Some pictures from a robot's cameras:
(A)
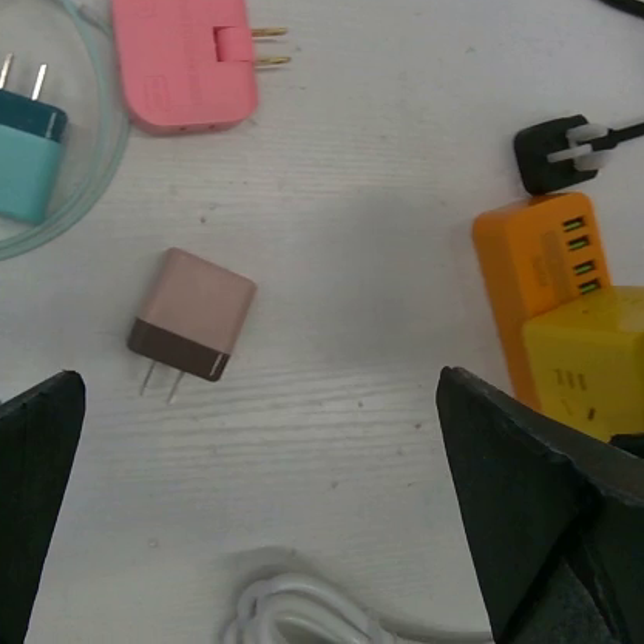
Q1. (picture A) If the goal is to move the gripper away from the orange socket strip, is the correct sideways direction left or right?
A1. Left

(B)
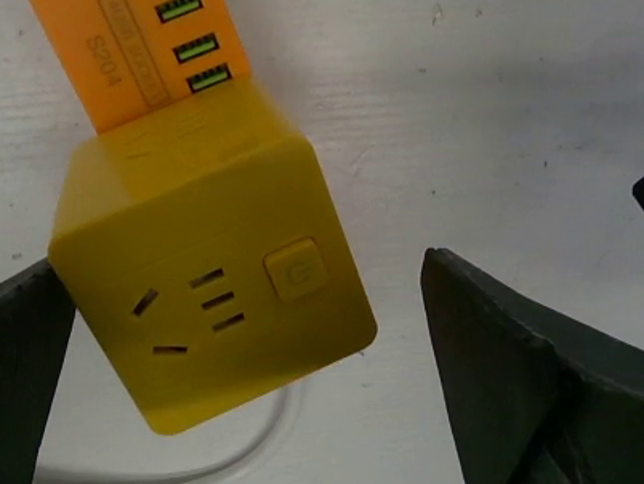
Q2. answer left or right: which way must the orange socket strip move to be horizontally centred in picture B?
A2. Right

